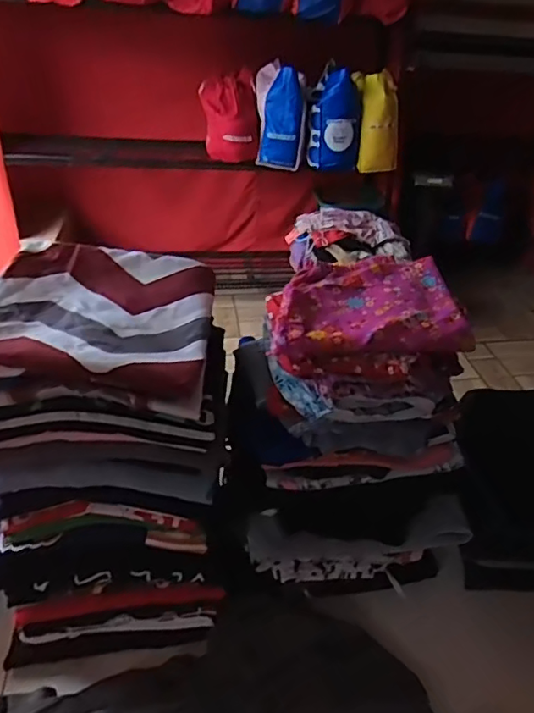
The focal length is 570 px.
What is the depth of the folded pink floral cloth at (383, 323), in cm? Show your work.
Opposite edges: (269, 351), (470, 323)
True size ≈ 22.0 cm
Size in pixels = sqrt((470 - 269)^2 + (351 - 323)^2) = 203 px
Distance from the camera = focal length * true size / size in pixels = 570 * 22.0 / 203 = 61.8 cm
